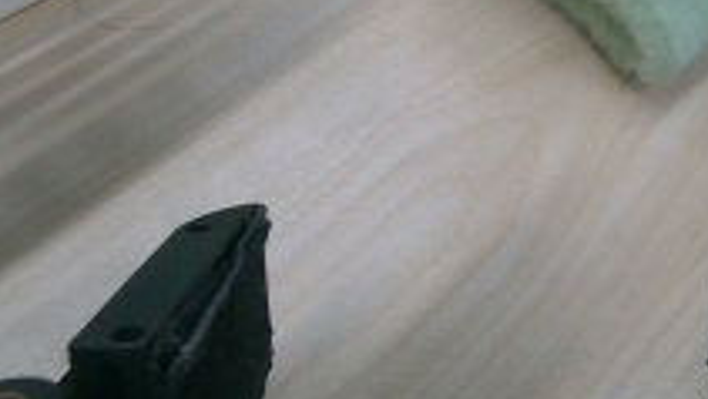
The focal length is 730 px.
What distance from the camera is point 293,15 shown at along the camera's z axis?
15.7cm

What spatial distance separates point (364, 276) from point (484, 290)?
0.023 m

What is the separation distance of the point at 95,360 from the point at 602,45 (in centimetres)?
13.2

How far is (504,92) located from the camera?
15.5 centimetres

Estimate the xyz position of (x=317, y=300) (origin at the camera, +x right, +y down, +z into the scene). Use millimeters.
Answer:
(-6, 18, 129)

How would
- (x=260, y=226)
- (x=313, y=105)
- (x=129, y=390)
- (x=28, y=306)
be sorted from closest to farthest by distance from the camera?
(x=129, y=390) < (x=260, y=226) < (x=28, y=306) < (x=313, y=105)

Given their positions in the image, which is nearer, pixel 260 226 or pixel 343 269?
pixel 260 226

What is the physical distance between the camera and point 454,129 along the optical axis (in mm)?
149

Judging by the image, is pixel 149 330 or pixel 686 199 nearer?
pixel 149 330

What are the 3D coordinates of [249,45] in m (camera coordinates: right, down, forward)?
(-0.021, -0.032, 0.152)

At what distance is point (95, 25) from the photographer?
0.491 ft

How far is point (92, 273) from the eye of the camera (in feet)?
0.415

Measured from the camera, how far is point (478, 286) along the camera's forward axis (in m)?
0.133

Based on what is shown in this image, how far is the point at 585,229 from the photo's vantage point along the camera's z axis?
142 millimetres

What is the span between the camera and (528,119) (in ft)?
0.500

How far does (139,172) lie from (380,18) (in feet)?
0.200

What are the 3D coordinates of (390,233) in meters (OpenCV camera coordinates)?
(0.007, 0.006, 0.136)

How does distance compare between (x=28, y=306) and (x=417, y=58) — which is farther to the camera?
(x=417, y=58)

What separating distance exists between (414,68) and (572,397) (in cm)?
7.4

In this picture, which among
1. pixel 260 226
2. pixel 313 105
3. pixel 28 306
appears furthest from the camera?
pixel 313 105

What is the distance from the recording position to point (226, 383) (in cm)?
8.3
